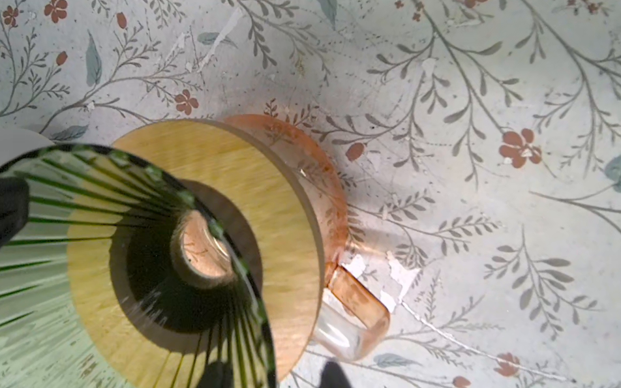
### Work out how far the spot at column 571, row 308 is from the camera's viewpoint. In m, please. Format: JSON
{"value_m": 0.235}

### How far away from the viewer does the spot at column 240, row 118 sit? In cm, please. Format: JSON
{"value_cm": 22.8}

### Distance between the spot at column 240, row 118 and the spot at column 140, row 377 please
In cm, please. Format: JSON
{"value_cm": 12.3}

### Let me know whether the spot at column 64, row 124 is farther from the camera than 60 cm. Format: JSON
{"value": false}

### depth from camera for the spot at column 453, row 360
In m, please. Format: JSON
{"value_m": 0.252}

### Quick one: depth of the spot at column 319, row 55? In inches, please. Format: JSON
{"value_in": 9.1}

